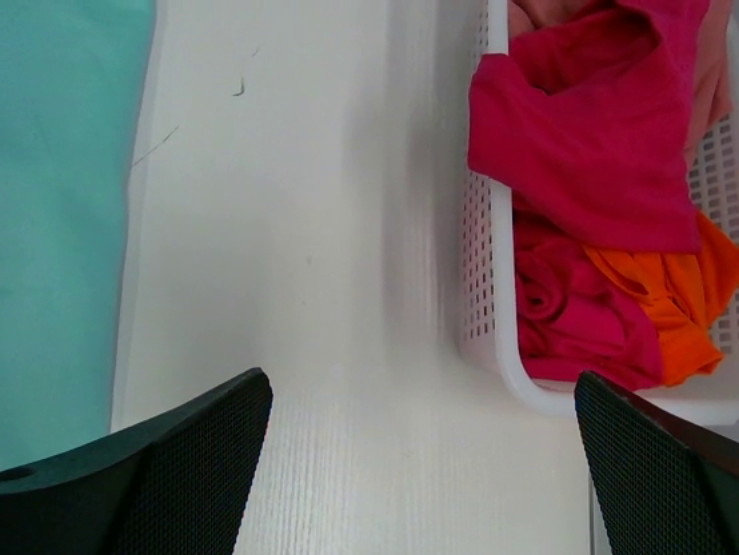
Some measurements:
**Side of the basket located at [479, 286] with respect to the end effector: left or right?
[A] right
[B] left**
[A] right

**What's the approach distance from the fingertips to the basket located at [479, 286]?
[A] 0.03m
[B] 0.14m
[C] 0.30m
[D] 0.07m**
[B] 0.14m

